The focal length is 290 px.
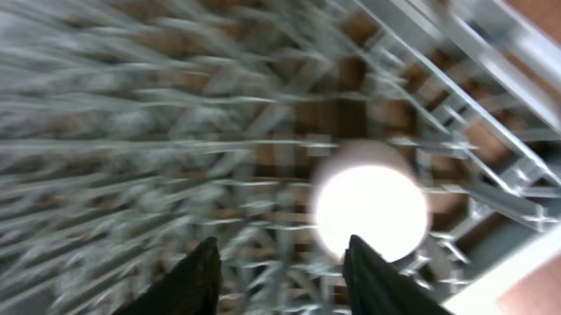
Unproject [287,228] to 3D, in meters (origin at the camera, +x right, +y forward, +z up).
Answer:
(0.009, 0.250, -0.064)

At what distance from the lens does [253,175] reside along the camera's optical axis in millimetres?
263

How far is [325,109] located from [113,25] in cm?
22.2

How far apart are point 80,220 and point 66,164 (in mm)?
64

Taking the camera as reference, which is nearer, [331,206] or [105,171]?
[331,206]

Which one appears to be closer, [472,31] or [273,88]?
[472,31]

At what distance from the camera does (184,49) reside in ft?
0.87

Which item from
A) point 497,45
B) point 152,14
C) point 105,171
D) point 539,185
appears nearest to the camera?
point 497,45

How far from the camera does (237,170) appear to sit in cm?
26.4

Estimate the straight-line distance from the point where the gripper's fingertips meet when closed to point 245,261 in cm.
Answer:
18.2

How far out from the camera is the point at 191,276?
0.223 feet

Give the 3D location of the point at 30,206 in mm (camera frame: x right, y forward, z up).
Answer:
(-291, 331, -60)

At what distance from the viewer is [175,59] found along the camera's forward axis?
0.27m

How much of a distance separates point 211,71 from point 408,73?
169 mm

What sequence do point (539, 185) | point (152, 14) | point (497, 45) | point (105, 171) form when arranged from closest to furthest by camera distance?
point (497, 45) → point (539, 185) → point (152, 14) → point (105, 171)

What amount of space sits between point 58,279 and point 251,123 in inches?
11.96

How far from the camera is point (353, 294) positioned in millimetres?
86

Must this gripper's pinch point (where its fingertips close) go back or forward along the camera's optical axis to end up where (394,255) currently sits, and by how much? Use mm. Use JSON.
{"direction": "forward", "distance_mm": 46}

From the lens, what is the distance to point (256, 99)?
0.25m

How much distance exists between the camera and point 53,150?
1.032 ft

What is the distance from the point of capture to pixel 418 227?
0.446 feet

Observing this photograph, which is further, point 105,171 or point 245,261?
point 105,171

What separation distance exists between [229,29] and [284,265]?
21.8 centimetres

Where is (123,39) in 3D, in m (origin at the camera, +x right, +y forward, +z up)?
(-0.151, 0.276, 0.114)

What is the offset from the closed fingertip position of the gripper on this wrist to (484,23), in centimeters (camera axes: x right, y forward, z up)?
(10.6, 5.0, 10.3)

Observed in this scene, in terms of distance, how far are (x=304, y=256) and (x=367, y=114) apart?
0.14m

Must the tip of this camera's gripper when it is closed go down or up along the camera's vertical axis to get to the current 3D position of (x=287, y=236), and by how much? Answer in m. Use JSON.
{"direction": "down", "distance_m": 0.038}
